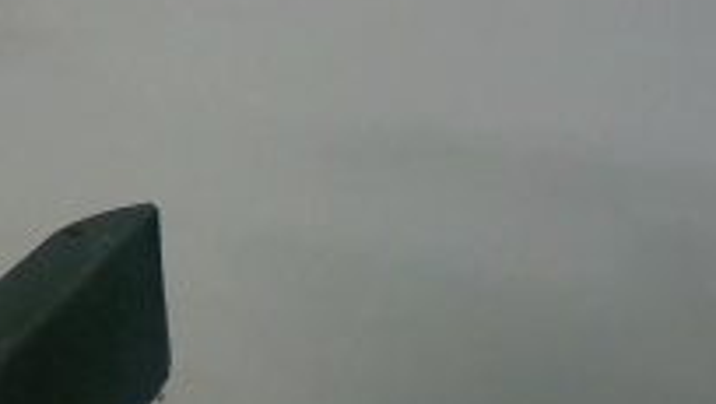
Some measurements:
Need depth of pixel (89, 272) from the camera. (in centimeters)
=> Approximately 7.9 centimeters.
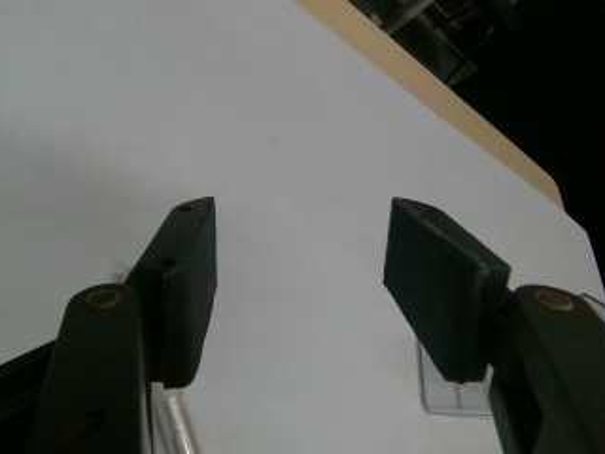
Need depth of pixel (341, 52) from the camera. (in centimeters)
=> Approximately 34.2 centimeters.
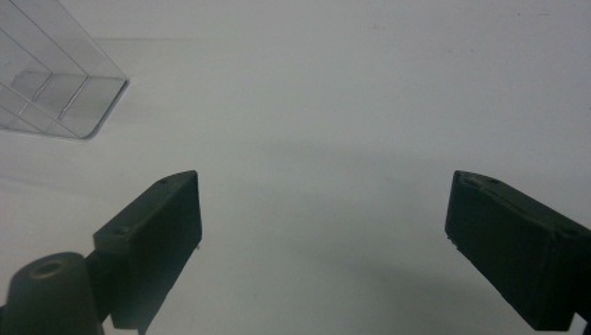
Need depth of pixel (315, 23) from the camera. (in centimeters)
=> Approximately 22.5 centimeters.
